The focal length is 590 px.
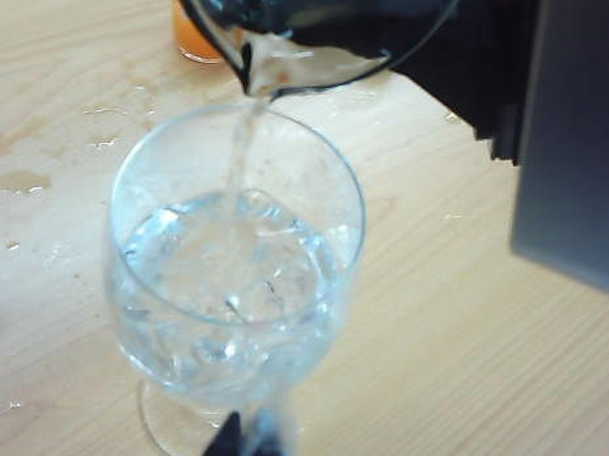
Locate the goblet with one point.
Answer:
(235, 264)

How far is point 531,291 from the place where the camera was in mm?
384

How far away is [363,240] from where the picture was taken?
37.6 cm

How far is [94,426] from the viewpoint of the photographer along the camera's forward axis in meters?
0.306

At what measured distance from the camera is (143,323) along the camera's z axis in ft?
1.080

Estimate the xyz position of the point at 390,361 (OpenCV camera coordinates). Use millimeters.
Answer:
(50, 76, 347)

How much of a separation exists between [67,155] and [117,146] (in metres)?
0.031

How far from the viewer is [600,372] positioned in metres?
0.365

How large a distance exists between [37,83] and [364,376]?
0.942ft

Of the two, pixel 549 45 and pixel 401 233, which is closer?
pixel 549 45

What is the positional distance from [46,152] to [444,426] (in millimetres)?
290

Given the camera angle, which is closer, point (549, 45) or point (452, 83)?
point (549, 45)

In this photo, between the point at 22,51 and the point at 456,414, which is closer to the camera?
the point at 456,414

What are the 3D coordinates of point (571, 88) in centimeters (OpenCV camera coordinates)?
(2.9, -1.5, 6.5)

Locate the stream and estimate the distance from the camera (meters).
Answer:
(248, 134), 0.399 meters

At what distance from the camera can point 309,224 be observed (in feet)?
1.228

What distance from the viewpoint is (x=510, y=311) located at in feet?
1.229

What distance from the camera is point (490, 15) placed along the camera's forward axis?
144 millimetres
